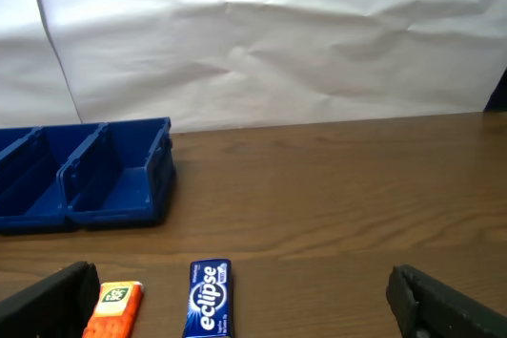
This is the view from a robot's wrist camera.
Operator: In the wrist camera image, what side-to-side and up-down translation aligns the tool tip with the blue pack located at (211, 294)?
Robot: Left by 3.2 centimeters / down by 14.5 centimeters.
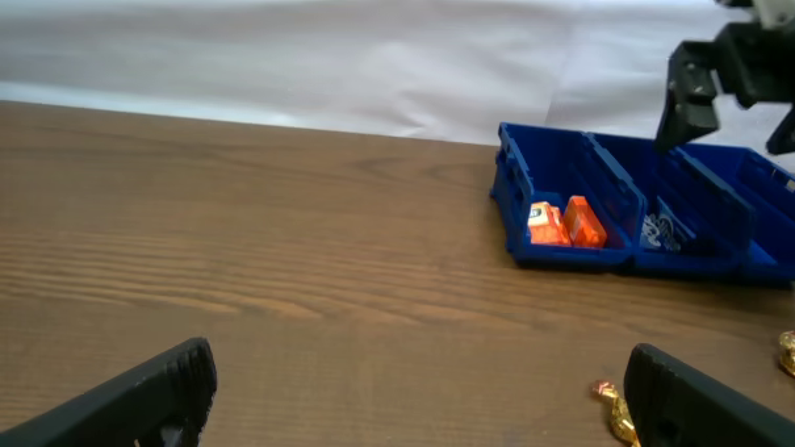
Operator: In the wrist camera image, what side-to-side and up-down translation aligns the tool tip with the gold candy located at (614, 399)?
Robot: Right by 12.5 centimeters / down by 16.1 centimeters.
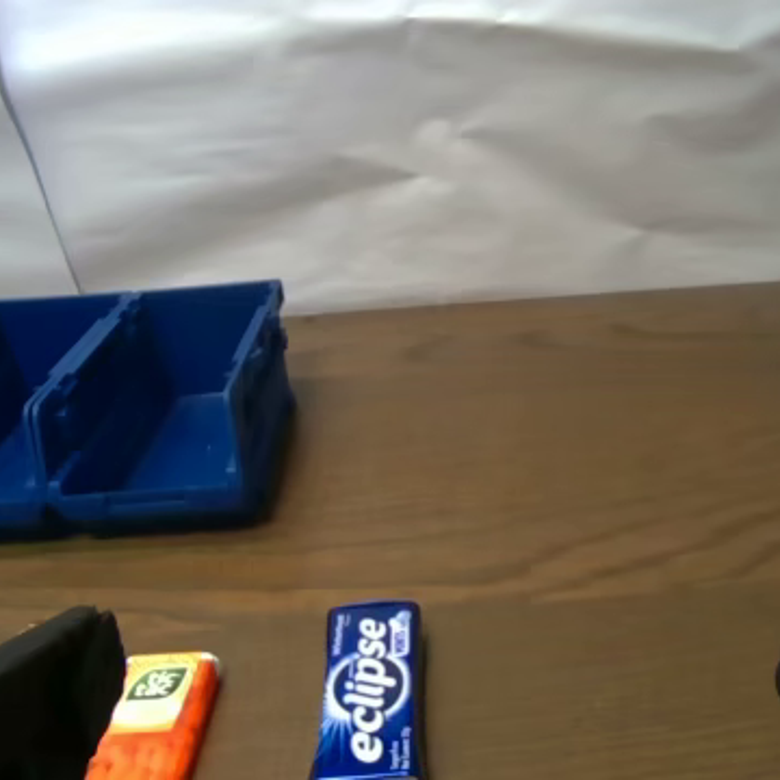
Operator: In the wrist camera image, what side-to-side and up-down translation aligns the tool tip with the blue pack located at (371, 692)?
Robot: Left by 3.4 centimeters / down by 14.5 centimeters.
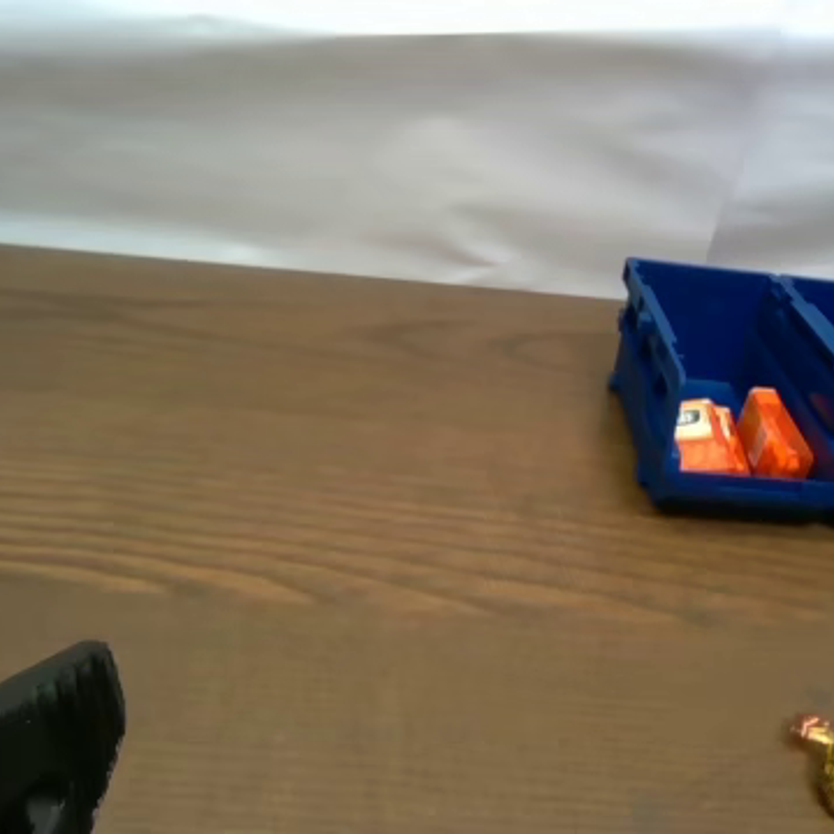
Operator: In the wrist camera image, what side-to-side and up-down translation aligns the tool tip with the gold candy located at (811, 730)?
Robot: Right by 12.2 centimeters / down by 15.8 centimeters.
